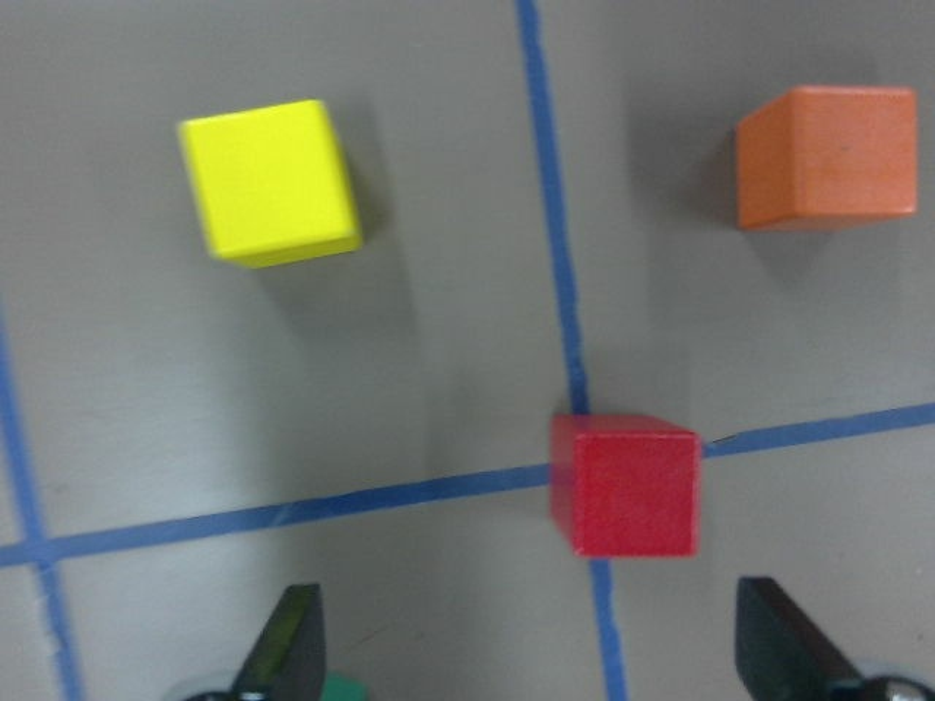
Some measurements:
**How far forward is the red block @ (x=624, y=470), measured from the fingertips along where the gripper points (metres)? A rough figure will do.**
Still 0.13 m.

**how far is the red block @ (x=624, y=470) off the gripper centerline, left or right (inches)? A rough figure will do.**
That's 2 in to the right.

